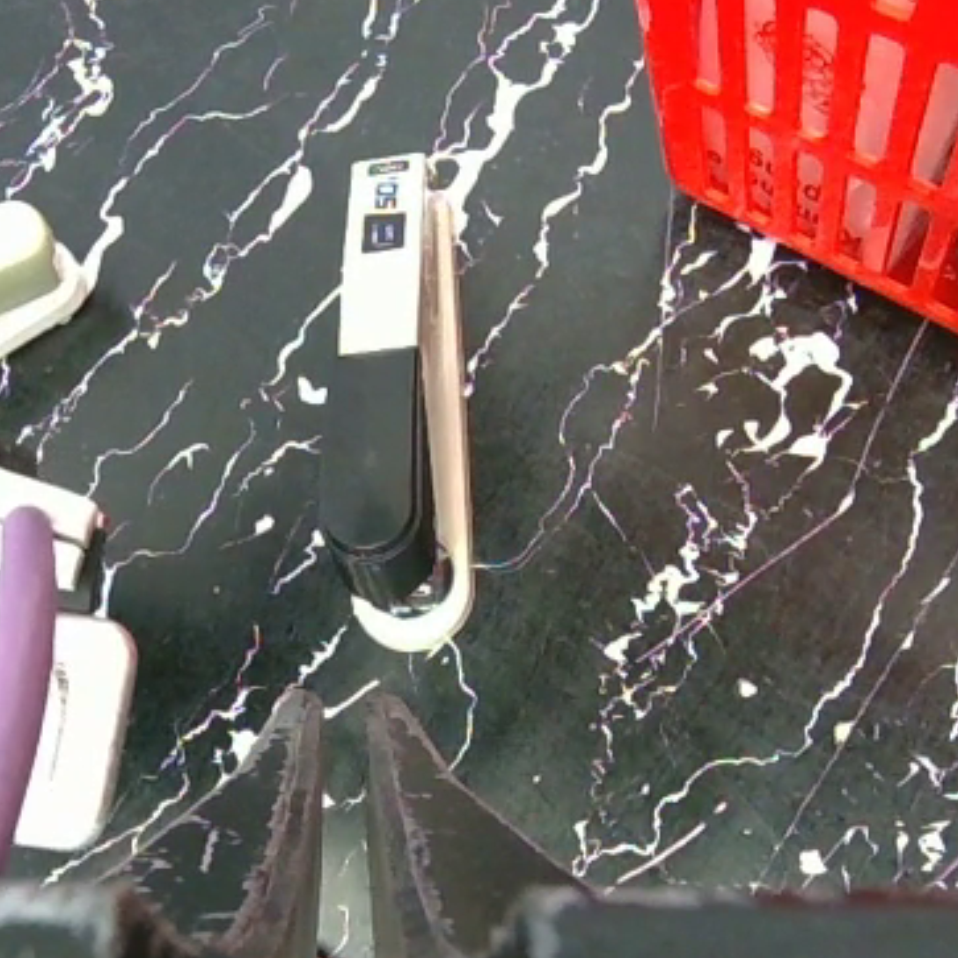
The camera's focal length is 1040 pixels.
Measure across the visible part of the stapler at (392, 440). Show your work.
Physical span ≈ 15.1 cm
Opposite edges: (383, 160), (400, 651)
Span in the image = √((400 − 383)² + (651 − 160)²) = 491 px
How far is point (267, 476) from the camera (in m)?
0.34
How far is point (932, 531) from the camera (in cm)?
28.6
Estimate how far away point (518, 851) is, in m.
0.09
